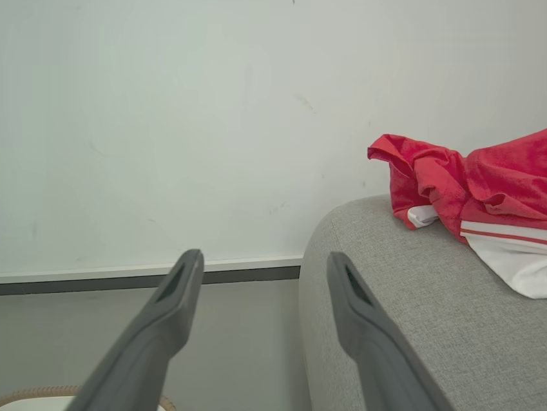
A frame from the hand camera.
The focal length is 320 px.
nearest to cam (the spot at [310, 253]|the spot at [131, 59]): the spot at [310, 253]
the spot at [210, 315] → the spot at [131, 59] length: 21 in
farthest of the spot at [210, 315] and the spot at [70, 42]: the spot at [210, 315]
Euclidean the spot at [163, 99]–the spot at [70, 42]: 7 in
lens-to-spot at [0, 248] distance: 29 in
depth reading for the spot at [163, 99]: 24 in
the spot at [301, 105] camera distance: 25 in
3D dist the spot at [310, 253] to the spot at [0, 248]: 31 in
